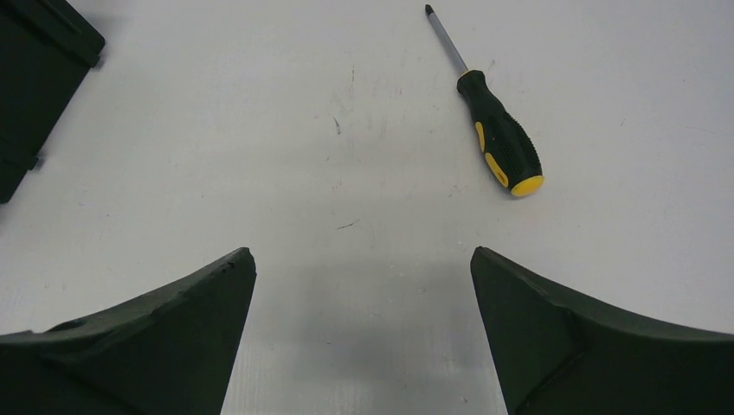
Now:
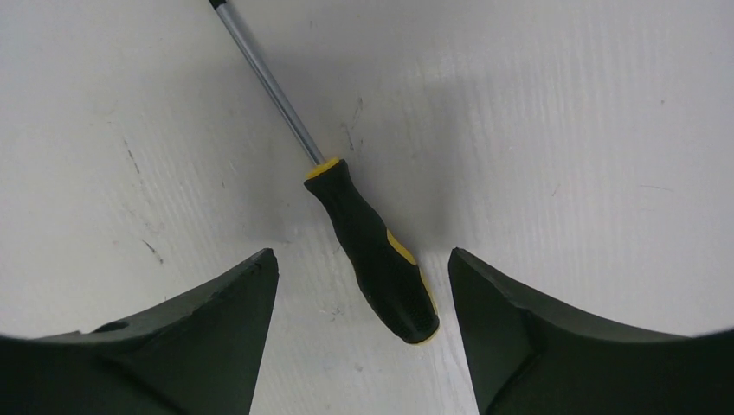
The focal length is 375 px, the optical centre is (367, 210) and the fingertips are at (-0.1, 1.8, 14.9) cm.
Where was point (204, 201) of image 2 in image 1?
[384, 99]
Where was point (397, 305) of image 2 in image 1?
[514, 144]
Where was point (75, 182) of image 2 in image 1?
[312, 82]
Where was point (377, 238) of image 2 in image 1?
[496, 113]
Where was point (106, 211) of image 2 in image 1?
[321, 98]
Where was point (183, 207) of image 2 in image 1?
[369, 101]
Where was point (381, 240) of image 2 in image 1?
[498, 114]
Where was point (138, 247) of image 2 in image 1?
[329, 121]
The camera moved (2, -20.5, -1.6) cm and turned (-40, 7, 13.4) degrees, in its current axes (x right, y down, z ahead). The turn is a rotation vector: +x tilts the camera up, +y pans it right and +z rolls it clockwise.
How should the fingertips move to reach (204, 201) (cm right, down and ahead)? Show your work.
Same point in image 1: (384, 99)
Lens distortion: small
Corrected for the turn = (384, 99) rotated by (40, -7, -13.4) degrees = (238, -351)
Parallax in y = -351 - 201 = -552 px
Pixels from centre = -351 - 210 = -561 px
Depth = (focal length * move down - pixels from centre * move ahead) / parallax = (375 * (-20.5) - (-561) * (-1.6)) / (-552) = (-7687.5 - 897.6) / (-552) = -8585.1 / (-552) = 15.6 cm
Right of the camera = (x - centre x) * depth / focal length = (204 - 367) * 15.6 / 375 = -6.8 cm
Down from the camera = (y - centre y) * depth / focal length = (201 - 210) * 15.6 / 375 = -0.4 cm
Offset = (right, down, depth) - fingertips = (-6.8, -0.4, 15.6) - (-0.1, 1.8, 14.9) = (-6.7, -2.2, 0.7) cm
If I closed now, would that point be between the fingertips? no
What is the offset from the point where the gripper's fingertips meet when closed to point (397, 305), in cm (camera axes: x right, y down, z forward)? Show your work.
Same point in image 1: (514, 144)
Lens distortion: small
Corrected for the turn = (514, 144) rotated by (40, -7, -13.4) degrees = (458, -274)
Parallax in y = -274 - 305 = -579 px
Pixels from centre = -274 - 210 = -484 px
Depth = (focal length * move down - pixels from centre * move ahead) / parallax = (375 * (-20.5) - (-484) * (-1.6)) / (-579) = (-7687.5 - 774.4) / (-579) = -8461.9 / (-579) = 14.6 cm
Right of the camera = (x - centre x) * depth / focal length = (397 - 367) * 14.6 / 375 = 1.2 cm
Down from the camera = (y - centre y) * depth / focal length = (305 - 210) * 14.6 / 375 = 3.7 cm
Offset = (right, down, depth) - fingertips = (1.2, 3.7, 14.6) - (-0.1, 1.8, 14.9) = (1.3, 1.9, -0.3) cm
If I closed now, would that point be between the fingertips? yes
